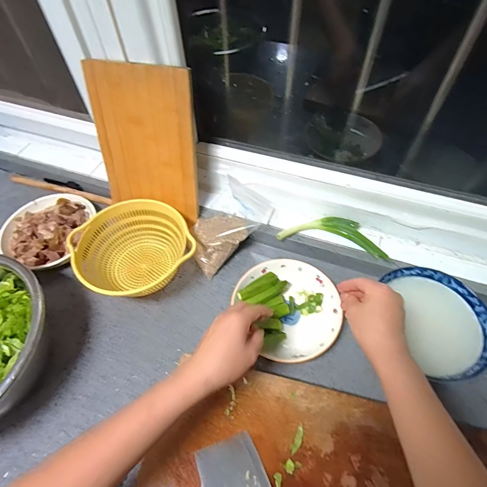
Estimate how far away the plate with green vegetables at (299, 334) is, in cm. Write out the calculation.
Edge pixels: (230, 304), (340, 304)
Physical span ≈ 18.1 cm
Span in the image = 340 − 230 = 110 px
Focal length ≈ 330 px
Depth = focal length × physical span / span in the image = 330 × 18.1 / 110 = 54.3 cm
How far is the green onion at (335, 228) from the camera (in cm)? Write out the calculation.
Edge pixels: (276, 235), (389, 257)
Physical span ≈ 20.6 cm
Span in the image = √((389 − 276)² + (257 − 235)²) = 115 px
Depth = focal length × physical span / span in the image = 330 × 20.6 / 115 = 59.1 cm
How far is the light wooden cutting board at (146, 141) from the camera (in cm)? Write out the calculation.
Edge pixels: (176, 67), (189, 225)
Physical span ≈ 27.1 cm
Span in the image = √((189 − 176)² + (225 − 67)²) = 159 px
Depth = focal length × physical span / span in the image = 330 × 27.1 / 159 = 56.2 cm
